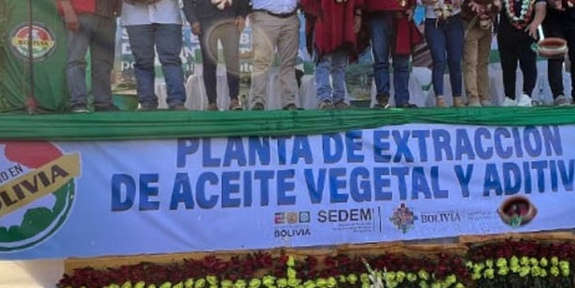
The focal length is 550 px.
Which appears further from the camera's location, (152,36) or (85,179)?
(152,36)

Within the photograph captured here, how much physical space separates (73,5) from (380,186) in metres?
3.16

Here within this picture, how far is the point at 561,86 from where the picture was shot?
572 cm

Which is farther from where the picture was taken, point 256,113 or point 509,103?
point 509,103

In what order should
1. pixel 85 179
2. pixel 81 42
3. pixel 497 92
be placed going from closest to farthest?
pixel 85 179 < pixel 81 42 < pixel 497 92

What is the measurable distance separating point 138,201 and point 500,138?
319 cm

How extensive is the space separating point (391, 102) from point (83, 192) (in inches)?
146

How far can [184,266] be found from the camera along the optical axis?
4.34 meters

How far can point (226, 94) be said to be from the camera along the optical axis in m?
7.44

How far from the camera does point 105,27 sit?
17.9 ft

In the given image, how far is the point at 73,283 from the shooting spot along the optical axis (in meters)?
4.28

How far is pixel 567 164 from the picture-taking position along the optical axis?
4908 mm

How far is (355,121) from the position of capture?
474 cm

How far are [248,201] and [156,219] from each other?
0.73 metres

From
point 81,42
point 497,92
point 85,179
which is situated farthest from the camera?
point 497,92

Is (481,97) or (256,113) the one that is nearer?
(256,113)

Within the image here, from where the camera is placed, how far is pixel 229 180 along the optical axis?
4611 millimetres

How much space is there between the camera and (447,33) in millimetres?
5510

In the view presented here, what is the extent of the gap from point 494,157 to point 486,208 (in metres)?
0.48

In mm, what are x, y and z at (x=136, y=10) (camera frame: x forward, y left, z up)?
(5312, 1336, 1209)

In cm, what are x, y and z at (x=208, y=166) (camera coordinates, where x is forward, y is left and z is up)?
(463, 62, -19)

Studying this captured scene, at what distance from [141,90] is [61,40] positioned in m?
1.25

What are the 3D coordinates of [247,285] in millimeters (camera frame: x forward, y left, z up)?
(4345, 288, -1104)
